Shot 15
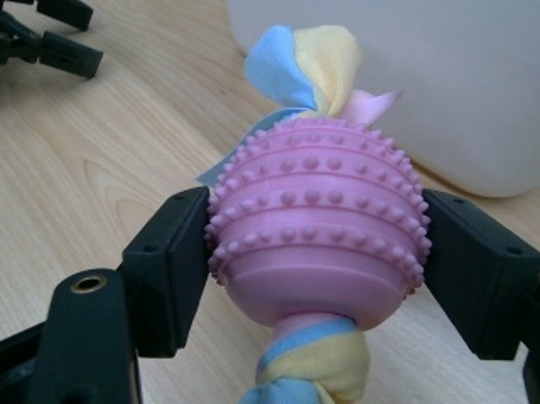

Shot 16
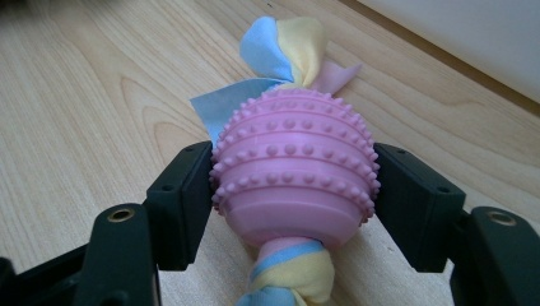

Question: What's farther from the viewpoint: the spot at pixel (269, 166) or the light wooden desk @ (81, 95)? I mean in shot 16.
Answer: the light wooden desk @ (81, 95)

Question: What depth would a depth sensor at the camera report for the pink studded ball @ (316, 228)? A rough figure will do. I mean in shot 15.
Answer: approx. 0.07m

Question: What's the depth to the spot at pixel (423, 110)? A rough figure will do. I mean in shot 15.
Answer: approx. 0.18m

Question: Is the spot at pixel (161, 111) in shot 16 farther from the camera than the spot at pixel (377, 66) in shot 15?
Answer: no

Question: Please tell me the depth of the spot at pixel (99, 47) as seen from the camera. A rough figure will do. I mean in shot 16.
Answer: approx. 0.19m

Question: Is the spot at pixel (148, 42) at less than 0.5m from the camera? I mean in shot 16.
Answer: yes

